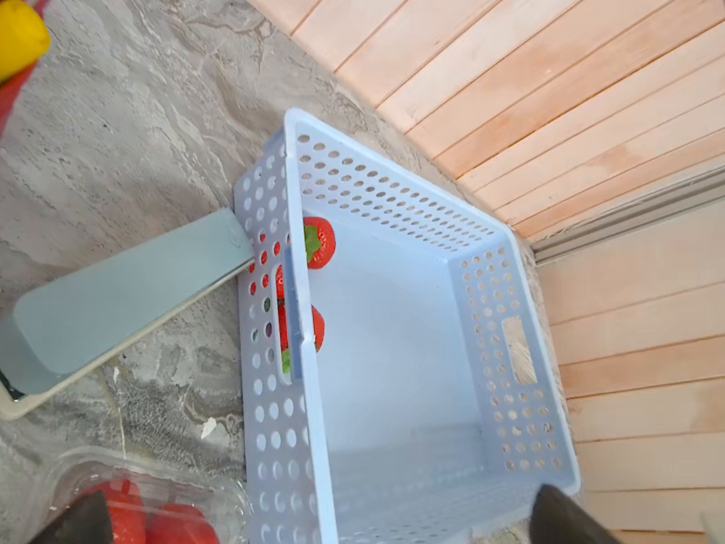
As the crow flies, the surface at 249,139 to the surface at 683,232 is 72.7 centimeters.
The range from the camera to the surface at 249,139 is 34.5 centimeters.
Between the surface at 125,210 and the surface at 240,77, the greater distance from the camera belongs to the surface at 240,77.
